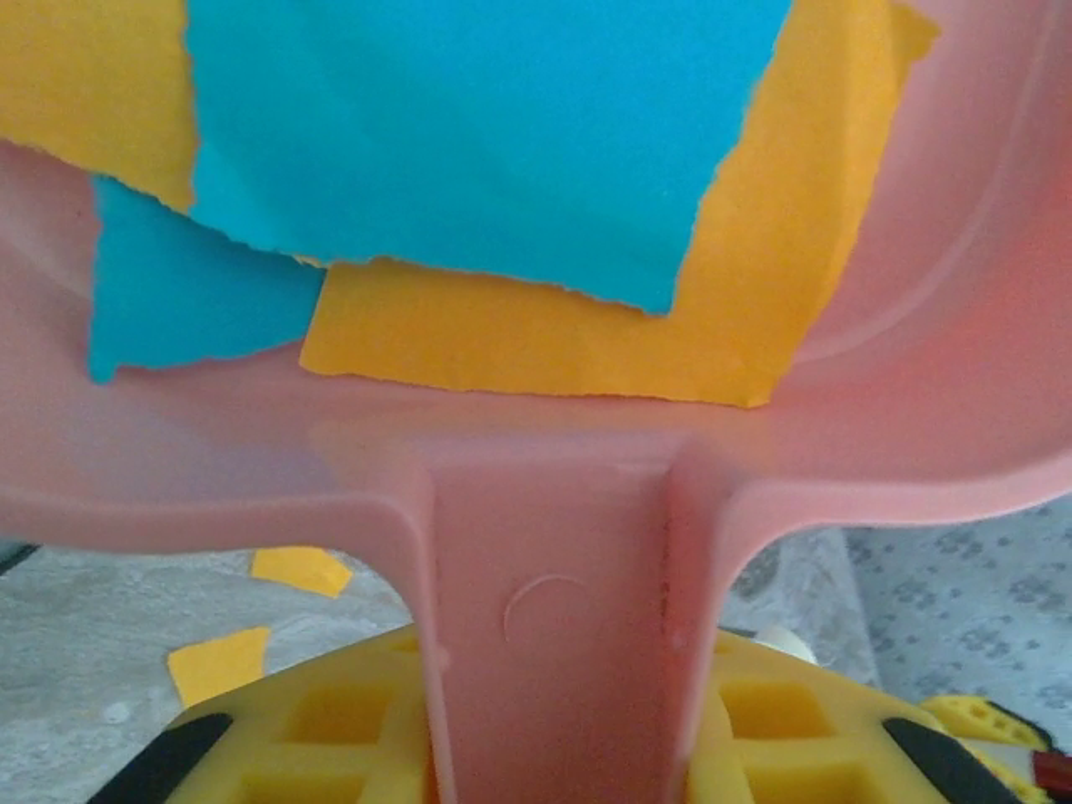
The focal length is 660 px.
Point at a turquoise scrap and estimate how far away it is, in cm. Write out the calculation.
Position in the image: (530, 141)
Edges: (198, 157), (722, 157)
Size in pixels = 722 - 198 = 524 px
True size ≈ 5.7 cm
Depth = focal length × true size / size in pixels = 660 × 5.7 / 524 = 7.2 cm
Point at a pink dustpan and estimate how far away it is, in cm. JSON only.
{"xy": [563, 540], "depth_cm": 6.2}
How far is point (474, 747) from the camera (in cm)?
6.6
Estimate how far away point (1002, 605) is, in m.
0.734
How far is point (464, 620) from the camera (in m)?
0.063
